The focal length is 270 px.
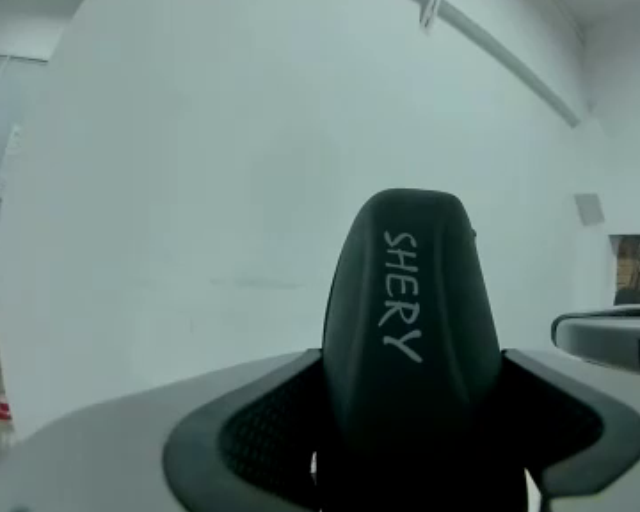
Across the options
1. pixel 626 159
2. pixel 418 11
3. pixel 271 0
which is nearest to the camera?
pixel 271 0

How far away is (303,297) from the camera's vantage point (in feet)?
2.108

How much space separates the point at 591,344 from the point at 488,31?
3.955ft

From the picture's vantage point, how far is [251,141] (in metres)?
0.583

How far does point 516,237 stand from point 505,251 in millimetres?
92

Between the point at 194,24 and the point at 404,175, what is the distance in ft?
2.166

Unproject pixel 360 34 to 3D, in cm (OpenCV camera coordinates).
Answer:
(7.3, -63.0, 62.4)

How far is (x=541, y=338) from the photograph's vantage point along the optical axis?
3.107 ft

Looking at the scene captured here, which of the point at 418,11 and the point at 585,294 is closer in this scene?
the point at 418,11

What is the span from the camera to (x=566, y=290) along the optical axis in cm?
100.5

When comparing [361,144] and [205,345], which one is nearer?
[205,345]

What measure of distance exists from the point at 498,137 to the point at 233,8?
38.00 inches

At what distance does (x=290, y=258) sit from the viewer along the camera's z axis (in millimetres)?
629

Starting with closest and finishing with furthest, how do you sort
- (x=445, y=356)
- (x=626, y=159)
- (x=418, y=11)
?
1. (x=445, y=356)
2. (x=418, y=11)
3. (x=626, y=159)

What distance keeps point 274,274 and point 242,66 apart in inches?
19.02

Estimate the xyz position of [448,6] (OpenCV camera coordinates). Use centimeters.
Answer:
(39.2, -90.2, 64.7)

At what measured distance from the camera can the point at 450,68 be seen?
0.720 meters

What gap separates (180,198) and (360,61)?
1.868 feet

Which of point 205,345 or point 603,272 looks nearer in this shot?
point 205,345

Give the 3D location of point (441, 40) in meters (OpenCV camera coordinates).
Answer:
(0.377, -0.767, 0.700)

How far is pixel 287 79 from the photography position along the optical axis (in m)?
0.588

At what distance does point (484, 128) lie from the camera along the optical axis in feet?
2.545

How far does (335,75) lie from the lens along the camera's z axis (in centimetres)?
61.9
